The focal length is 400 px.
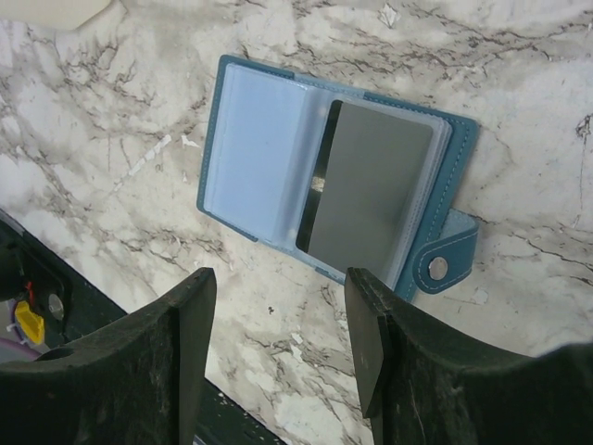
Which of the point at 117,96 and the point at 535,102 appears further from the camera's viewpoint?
the point at 117,96

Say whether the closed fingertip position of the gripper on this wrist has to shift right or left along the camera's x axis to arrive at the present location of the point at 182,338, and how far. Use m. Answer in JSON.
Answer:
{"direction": "left", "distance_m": 0.023}

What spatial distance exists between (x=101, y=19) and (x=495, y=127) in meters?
0.303

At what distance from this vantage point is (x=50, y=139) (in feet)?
1.286

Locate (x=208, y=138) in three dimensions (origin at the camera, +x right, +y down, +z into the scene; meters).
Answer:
(-0.057, -0.054, 0.261)

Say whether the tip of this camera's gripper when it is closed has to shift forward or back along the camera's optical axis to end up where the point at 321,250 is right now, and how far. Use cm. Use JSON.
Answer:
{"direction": "forward", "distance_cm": 7.5}

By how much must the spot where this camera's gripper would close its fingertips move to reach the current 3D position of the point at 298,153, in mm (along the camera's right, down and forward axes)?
(7, -57, 72)

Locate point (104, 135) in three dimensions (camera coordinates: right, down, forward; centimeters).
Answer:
(-16.3, -7.3, 34.0)

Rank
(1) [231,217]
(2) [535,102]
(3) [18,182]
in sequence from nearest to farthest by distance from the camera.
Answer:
(2) [535,102] < (1) [231,217] < (3) [18,182]

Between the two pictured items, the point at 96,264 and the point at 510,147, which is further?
the point at 96,264

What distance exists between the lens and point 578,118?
0.514 feet

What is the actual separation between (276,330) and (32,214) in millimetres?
340

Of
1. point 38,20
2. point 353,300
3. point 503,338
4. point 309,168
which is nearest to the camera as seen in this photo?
point 353,300

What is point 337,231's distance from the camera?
0.216 meters

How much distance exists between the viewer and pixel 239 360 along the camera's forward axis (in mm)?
293

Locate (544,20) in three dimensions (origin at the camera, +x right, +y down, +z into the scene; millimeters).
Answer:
(98, -80, 158)

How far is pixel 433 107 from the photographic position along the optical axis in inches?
7.38

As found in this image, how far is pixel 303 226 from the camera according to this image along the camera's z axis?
0.748 feet

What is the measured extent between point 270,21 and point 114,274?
264 mm

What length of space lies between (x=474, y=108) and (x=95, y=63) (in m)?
0.298

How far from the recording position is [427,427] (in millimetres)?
62

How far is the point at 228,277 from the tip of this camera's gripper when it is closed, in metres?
0.143

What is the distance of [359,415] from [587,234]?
16.0cm

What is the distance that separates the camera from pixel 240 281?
278 millimetres

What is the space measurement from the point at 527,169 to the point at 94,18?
331 millimetres

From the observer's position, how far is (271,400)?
281 mm
